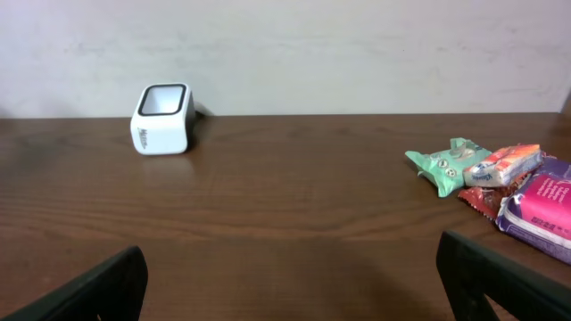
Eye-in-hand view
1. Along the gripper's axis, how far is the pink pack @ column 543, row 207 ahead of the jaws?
roughly 16.9cm
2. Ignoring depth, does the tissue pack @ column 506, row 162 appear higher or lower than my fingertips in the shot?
higher
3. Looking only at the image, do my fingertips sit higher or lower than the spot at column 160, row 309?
higher
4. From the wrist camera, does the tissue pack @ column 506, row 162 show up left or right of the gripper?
right
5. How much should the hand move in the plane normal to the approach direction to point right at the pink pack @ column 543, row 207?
25.7cm right and 9.0cm down
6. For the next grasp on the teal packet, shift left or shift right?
right
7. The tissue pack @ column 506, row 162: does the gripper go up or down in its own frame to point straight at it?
down
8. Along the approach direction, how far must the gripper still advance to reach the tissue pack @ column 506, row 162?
roughly 23.1cm
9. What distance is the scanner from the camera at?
roughly 44.6cm
